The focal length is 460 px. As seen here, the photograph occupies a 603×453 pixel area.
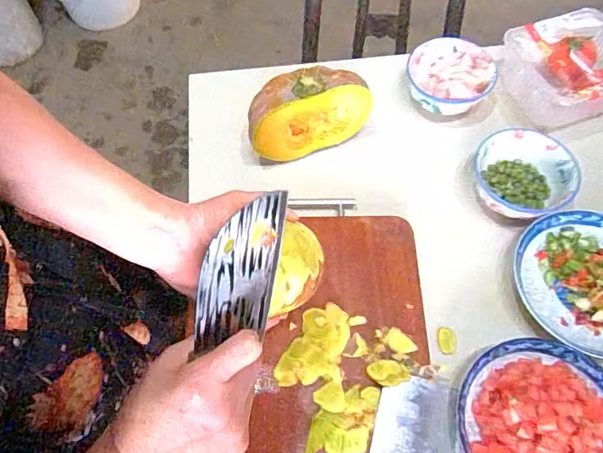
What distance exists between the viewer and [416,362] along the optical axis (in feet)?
1.632

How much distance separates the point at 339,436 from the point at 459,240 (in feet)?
0.970

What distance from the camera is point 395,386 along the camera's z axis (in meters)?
0.483

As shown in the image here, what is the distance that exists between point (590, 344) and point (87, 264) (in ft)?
1.744

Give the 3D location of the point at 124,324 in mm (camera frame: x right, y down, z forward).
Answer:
(-164, 91, 429)

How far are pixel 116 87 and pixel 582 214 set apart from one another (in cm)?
147.1

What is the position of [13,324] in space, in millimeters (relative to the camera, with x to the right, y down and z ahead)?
(-183, 63, 295)

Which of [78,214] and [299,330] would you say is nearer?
[78,214]

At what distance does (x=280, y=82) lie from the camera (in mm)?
591

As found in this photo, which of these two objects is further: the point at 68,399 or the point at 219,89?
the point at 219,89

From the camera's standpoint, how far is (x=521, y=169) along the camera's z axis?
61.2 cm

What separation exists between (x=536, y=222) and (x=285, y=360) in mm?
341

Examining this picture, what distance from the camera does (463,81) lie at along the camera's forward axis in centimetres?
65.7

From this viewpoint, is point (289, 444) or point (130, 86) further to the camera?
point (130, 86)

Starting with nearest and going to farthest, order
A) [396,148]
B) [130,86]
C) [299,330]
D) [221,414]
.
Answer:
[221,414] → [299,330] → [396,148] → [130,86]

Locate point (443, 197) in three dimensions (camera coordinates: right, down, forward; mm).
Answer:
(193, -40, 632)

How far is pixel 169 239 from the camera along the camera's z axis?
37.5cm

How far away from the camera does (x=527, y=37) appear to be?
635mm

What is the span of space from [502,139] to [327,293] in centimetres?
30.5

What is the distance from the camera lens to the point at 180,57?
5.539 feet

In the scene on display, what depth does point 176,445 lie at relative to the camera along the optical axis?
310mm

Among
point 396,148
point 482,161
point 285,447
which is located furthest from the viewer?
point 396,148

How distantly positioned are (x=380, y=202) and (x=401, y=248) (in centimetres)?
11.1
